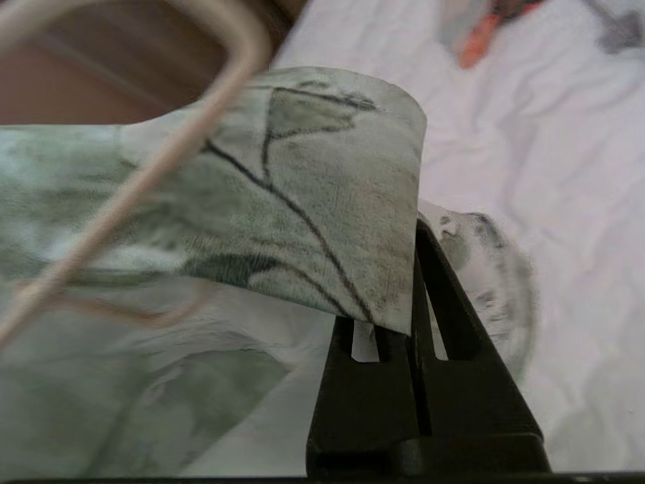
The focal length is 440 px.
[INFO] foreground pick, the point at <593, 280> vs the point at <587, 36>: the point at <593, 280>
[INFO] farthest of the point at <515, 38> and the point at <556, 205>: the point at <515, 38>
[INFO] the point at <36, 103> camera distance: 1.395 m
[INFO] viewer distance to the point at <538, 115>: 0.547 m
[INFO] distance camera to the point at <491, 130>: 0.584 m
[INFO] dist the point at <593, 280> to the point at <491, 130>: 0.245 m
